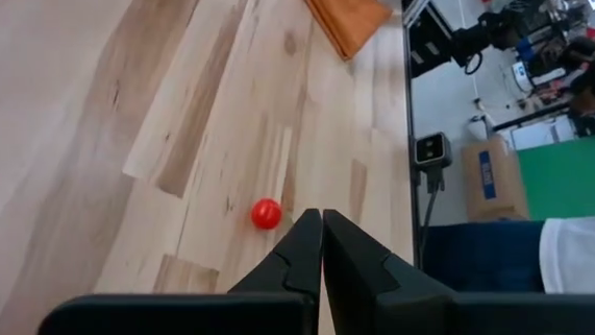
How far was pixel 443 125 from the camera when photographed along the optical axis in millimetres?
3241

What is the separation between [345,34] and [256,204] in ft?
0.96

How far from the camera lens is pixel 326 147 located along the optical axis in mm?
376

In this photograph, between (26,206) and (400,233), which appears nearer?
(26,206)

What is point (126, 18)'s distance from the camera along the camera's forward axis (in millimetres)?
248

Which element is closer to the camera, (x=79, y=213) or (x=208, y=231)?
(x=79, y=213)

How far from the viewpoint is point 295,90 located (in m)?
0.37

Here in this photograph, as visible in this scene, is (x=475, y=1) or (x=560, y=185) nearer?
(x=560, y=185)

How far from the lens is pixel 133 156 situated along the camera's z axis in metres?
0.22

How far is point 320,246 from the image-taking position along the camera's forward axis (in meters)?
0.08

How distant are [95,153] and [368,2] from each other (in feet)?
1.67

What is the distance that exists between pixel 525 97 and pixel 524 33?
4677 mm

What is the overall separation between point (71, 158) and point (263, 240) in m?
0.15

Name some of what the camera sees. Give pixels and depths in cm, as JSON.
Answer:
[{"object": "small red ball", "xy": [266, 214], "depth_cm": 26.9}]

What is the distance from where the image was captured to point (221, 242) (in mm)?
249

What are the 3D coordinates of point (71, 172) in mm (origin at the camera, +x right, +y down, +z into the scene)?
(-131, 3, 193)

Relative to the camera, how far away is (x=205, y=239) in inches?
9.50

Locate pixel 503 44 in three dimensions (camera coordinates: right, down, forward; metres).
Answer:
(0.490, -0.292, 0.797)
